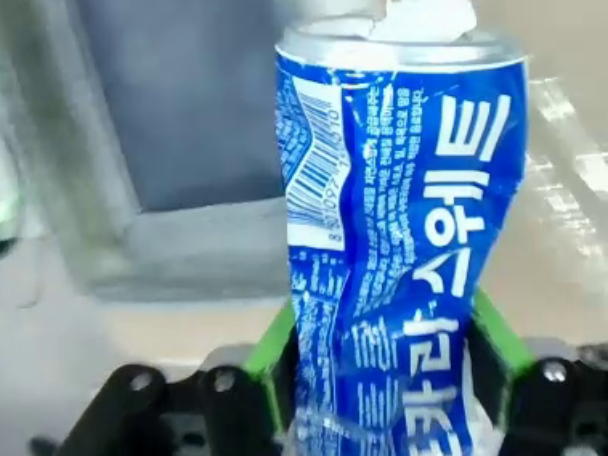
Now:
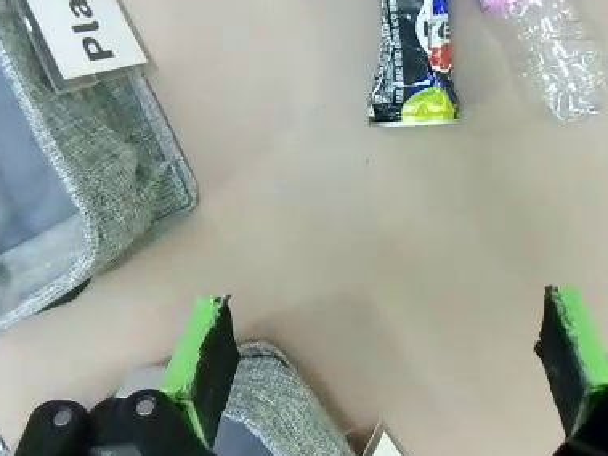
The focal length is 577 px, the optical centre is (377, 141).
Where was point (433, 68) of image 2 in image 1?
out of view
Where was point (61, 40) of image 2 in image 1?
out of view
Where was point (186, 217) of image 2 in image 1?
out of view
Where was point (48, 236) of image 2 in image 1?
out of view
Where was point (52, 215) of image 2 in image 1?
out of view
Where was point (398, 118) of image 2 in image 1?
out of view
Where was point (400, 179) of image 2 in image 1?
out of view
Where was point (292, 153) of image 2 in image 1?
out of view
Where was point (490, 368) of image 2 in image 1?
out of view
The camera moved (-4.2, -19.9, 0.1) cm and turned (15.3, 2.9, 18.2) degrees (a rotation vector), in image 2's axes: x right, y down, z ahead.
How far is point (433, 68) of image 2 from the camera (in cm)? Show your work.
Match in image 1: out of view, so can't triangulate
Depth ~ 30.1 cm
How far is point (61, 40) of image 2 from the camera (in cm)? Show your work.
Match in image 1: out of view, so can't triangulate
Depth ~ 27.9 cm
